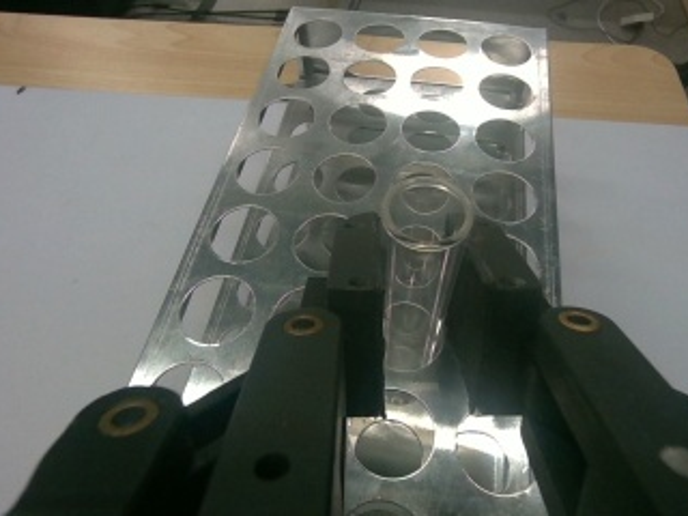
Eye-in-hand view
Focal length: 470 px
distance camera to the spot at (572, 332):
69 millimeters
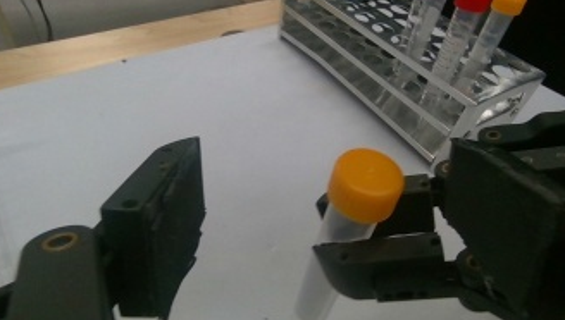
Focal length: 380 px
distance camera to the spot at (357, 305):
223 millimeters
